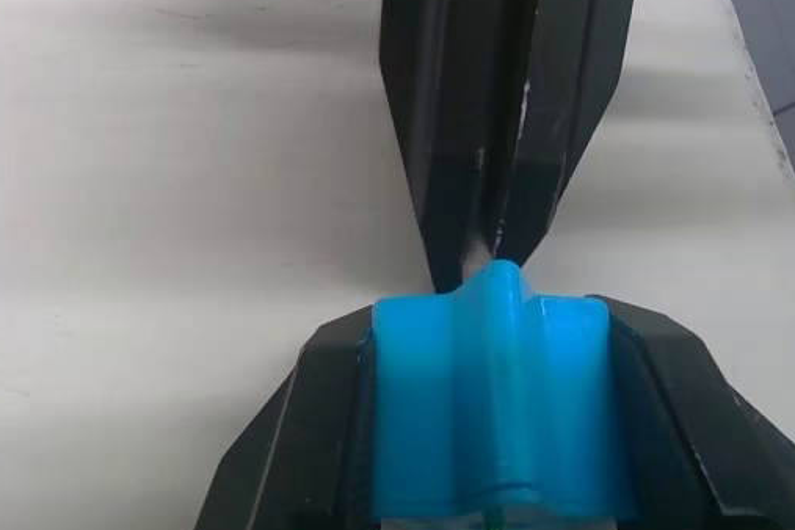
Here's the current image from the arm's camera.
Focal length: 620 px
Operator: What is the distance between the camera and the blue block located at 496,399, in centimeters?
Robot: It's about 6.9 cm away.
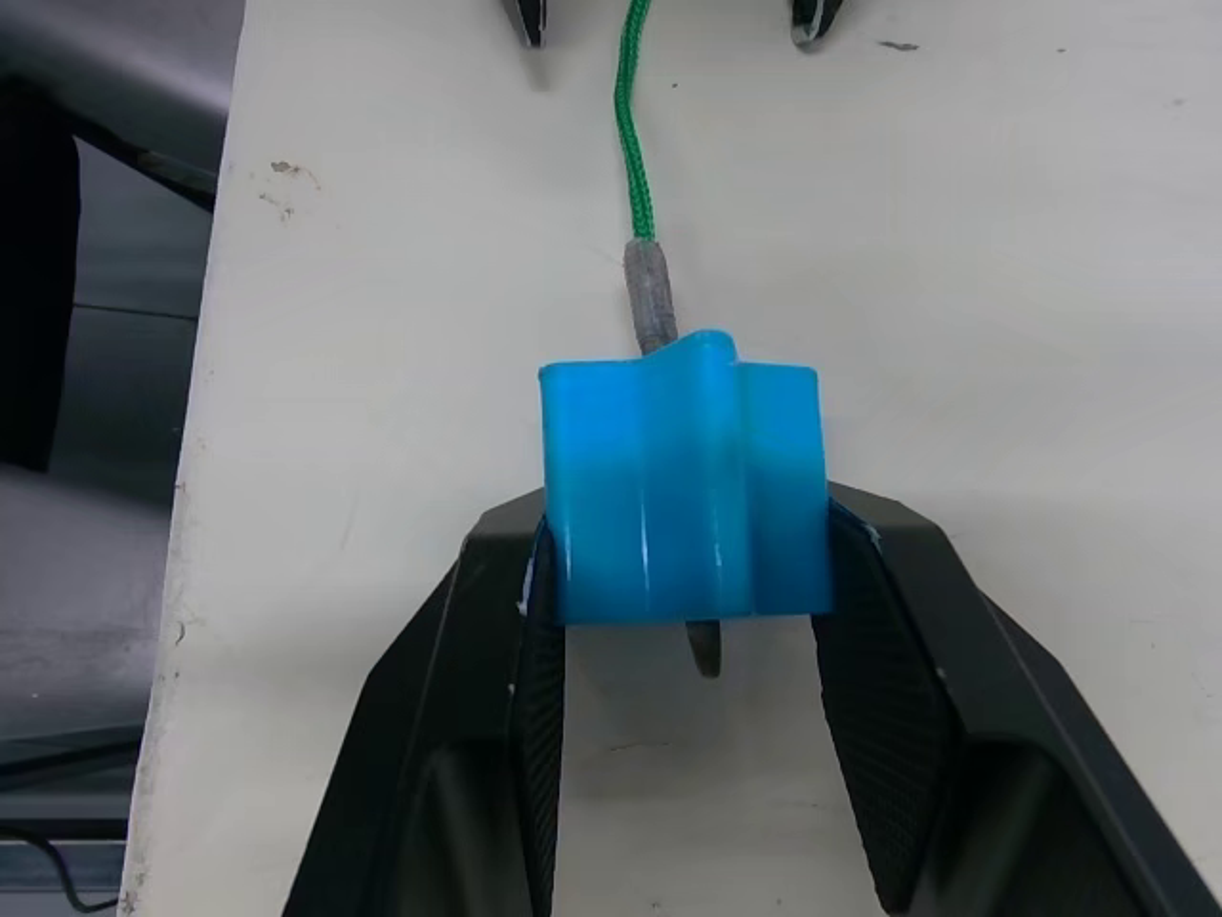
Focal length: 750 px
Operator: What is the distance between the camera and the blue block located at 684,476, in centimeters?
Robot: It's about 7.7 cm away.
